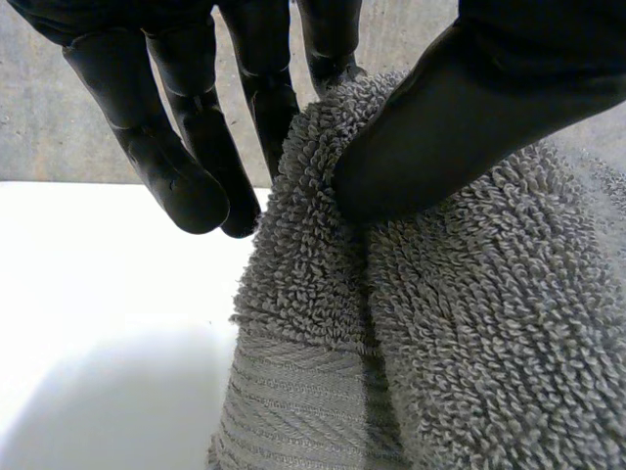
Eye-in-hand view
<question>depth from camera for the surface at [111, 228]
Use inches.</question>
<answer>I'd say 16.6 inches.</answer>
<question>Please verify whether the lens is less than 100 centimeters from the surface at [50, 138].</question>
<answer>yes</answer>
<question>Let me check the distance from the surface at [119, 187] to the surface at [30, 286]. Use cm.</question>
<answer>Around 27.8 centimeters.</answer>
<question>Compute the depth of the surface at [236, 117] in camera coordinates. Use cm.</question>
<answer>It's 57.8 centimeters away.</answer>
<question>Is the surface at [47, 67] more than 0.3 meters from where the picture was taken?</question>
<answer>yes</answer>
